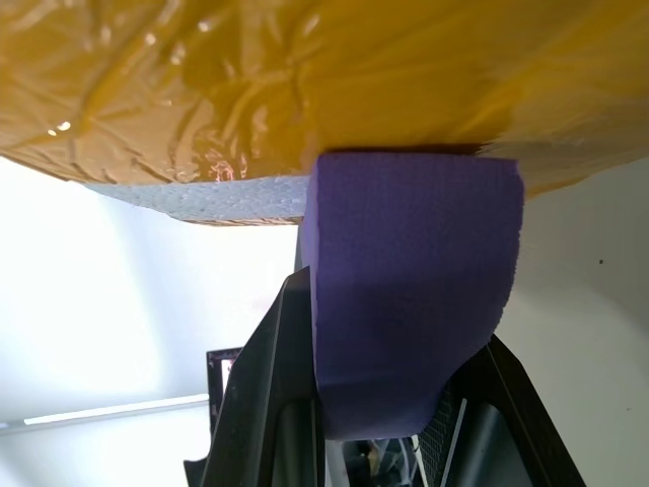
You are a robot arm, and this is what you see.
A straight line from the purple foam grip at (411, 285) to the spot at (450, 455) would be 0.033 m long.
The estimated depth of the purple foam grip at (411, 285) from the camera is 0.057 m.
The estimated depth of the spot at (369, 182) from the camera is 0.054 m.
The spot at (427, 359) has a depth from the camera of 0.062 m.
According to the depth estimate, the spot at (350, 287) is 0.057 m from the camera.
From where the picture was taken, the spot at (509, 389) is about 0.063 m away.
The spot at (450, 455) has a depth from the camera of 0.067 m.
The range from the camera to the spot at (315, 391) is 0.061 m.
